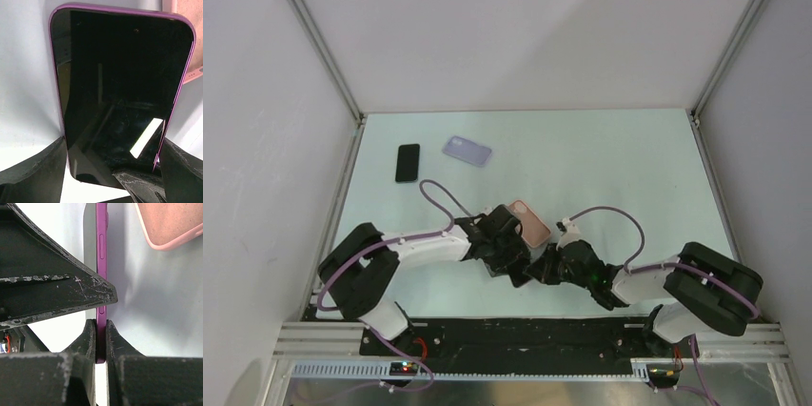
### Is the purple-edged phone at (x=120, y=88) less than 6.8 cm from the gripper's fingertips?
Yes

